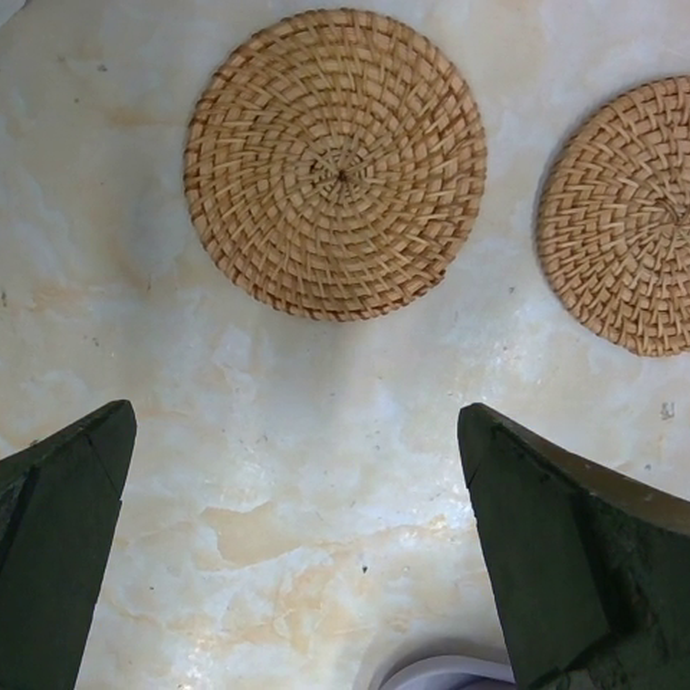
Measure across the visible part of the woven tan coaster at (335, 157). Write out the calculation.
Real span ≈ 10.4 cm
Edges: (190, 130), (479, 197)
Span in the image = √((479 - 190)² + (197 - 130)²) = 297 px
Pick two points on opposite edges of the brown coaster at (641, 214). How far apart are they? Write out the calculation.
Real span ≈ 9.6 cm
Edges: (641, 86), (641, 354)
Span in the image = 354 - 86 = 268 px
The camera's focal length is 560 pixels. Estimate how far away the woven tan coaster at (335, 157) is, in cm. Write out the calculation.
Depth = focal length × real span / span in the image = 560 × 10.4 / 297 = 19.6 cm
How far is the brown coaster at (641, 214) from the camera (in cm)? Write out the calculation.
Depth = focal length × real span / span in the image = 560 × 9.6 / 268 = 20.1 cm
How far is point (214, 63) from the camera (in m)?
0.195
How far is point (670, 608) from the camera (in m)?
0.065
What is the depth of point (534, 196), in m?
0.205
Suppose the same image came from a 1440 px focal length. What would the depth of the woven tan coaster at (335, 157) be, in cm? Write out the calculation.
Depth = focal length × real span / span in the image = 1440 × 10.4 / 297 = 50.4 cm
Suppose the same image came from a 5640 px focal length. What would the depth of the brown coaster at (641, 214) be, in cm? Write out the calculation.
Depth = focal length × real span / span in the image = 5640 × 9.6 / 268 = 202.0 cm
